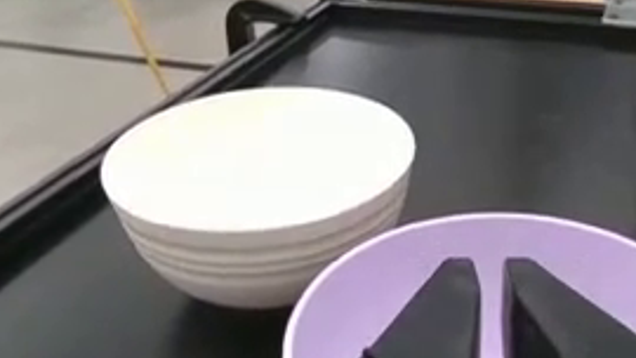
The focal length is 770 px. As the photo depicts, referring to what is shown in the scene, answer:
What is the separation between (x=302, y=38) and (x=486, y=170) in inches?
12.35

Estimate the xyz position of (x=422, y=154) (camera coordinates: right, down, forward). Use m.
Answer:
(0.075, -0.017, 0.530)

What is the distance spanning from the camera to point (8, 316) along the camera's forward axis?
1.353 feet

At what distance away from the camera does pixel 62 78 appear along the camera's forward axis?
318.1 cm

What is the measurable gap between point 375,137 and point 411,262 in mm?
117

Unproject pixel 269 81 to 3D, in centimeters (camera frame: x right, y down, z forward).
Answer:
(-3.9, -8.5, 67.1)

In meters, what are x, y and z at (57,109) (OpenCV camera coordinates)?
(-0.934, -0.256, 2.924)

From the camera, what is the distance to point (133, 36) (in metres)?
3.573

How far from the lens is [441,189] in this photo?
485mm

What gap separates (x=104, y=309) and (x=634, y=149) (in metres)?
0.357

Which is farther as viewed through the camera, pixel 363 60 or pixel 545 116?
pixel 363 60

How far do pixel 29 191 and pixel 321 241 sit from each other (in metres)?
0.236

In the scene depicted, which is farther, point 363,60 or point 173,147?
point 363,60

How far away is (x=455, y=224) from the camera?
0.318m

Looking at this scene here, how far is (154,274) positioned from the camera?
0.434m

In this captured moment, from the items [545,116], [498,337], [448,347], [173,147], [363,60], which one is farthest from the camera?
[363,60]

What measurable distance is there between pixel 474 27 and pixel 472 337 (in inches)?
28.13

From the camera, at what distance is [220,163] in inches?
17.56

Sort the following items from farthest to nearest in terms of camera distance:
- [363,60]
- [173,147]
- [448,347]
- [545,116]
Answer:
[363,60] > [545,116] > [173,147] > [448,347]

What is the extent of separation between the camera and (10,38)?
3655mm

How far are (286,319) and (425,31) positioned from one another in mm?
446

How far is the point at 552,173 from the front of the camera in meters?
0.492
